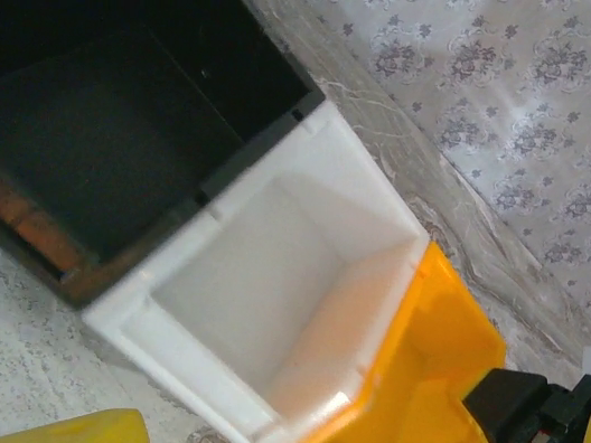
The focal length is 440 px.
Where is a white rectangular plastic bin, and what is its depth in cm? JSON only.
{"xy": [258, 316], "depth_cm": 29.3}
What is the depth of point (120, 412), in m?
0.09
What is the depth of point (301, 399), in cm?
24.1
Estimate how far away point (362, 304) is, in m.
0.29
